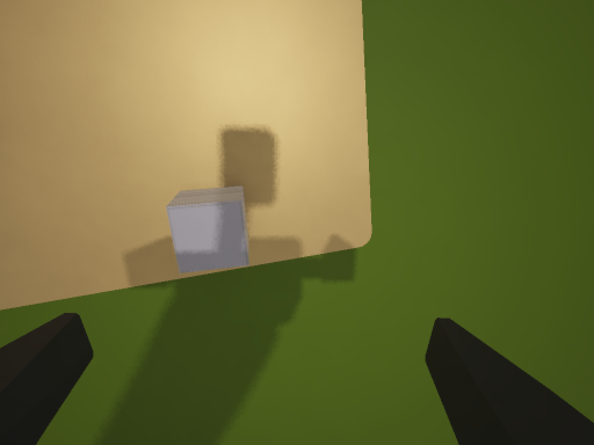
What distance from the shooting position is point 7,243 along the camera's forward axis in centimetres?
19.0

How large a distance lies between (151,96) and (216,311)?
144 mm

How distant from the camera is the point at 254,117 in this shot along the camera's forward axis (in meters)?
0.188

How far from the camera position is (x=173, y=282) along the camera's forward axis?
8.44 inches

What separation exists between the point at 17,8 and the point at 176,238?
135 millimetres

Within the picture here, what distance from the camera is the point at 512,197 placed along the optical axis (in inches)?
9.11

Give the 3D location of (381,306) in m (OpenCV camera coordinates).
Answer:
(0.065, 0.065, 0.246)

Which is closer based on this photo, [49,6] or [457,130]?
[49,6]

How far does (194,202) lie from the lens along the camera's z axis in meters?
0.166

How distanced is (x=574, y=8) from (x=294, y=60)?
17.7 centimetres

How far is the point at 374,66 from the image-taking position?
189mm

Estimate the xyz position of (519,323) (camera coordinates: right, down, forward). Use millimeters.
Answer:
(190, 87, 273)

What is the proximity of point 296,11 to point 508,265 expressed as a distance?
0.238 meters

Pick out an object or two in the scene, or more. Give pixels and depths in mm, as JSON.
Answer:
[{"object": "cube", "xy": [209, 228], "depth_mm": 166}]

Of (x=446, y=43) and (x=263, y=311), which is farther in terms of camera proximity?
(x=263, y=311)

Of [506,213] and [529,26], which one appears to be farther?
[506,213]

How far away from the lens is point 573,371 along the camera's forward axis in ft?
0.992

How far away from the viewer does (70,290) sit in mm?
205
